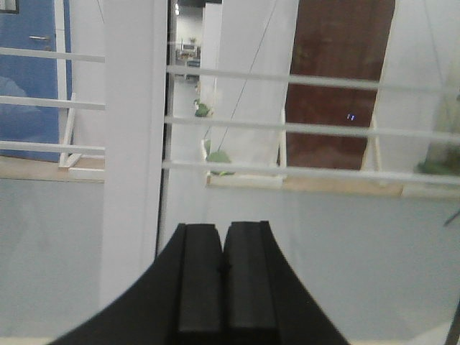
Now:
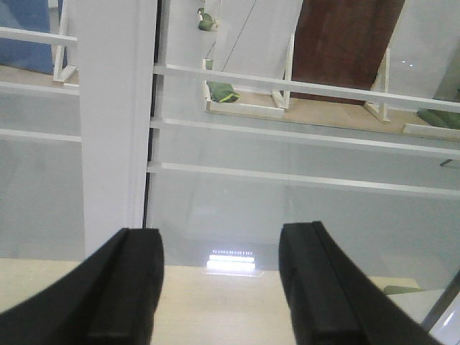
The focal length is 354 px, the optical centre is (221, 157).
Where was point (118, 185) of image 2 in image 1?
[136, 179]
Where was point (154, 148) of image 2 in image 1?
[168, 143]
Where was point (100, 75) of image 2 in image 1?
[123, 74]
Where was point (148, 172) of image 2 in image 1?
[163, 167]
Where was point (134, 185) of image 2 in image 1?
[150, 179]
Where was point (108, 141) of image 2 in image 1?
[128, 135]
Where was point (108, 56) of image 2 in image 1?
[129, 58]
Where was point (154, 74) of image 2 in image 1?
[167, 74]
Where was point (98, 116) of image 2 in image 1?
[120, 111]
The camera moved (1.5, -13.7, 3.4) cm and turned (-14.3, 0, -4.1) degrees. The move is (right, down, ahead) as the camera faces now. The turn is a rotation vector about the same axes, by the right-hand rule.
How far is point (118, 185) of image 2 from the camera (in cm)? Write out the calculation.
In image 1: (136, 179)
Lens distortion: small
With the camera's turn undone = (136, 179) rotated by (14.3, 0, 4.1) degrees = (136, 84)
Parallax in y = 84 - 185 = -101 px
Pixels from centre = 84 - 157 = -73 px
Depth = (focal length × move down - pixels from centre × move ahead) / parallax = (354 × (-13.7) - (-73) × 3.4) / (-101) = (-4849.8 - (-248.2)) / (-101) = -4601.6 / (-101) = 45.6 cm
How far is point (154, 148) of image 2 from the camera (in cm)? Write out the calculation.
In image 1: (168, 143)
Lens distortion: small
With the camera's turn undone = (168, 143) rotated by (14.3, 0, 4.1) degrees = (170, 48)
Parallax in y = 48 - 148 = -100 px
Pixels from centre = 48 - 157 = -109 px
Depth = (focal length × move down - pixels from centre × move ahead) / parallax = (354 × (-13.7) - (-109) × 3.4) / (-100) = (-4849.8 - (-370.6)) / (-100) = -4479.2 / (-100) = 44.8 cm
